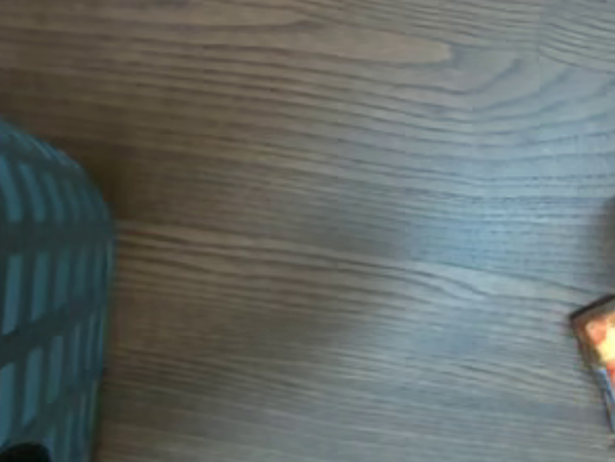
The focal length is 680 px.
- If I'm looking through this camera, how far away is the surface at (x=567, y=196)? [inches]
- The camera is 14.7in from the surface at (x=567, y=196).
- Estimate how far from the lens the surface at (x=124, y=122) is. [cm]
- It's about 38.9cm away.
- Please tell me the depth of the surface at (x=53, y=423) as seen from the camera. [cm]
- Around 28.1cm.
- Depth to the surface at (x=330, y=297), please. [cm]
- That's 38.4cm.
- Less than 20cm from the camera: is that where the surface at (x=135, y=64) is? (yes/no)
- No
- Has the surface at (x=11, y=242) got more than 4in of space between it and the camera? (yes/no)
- Yes
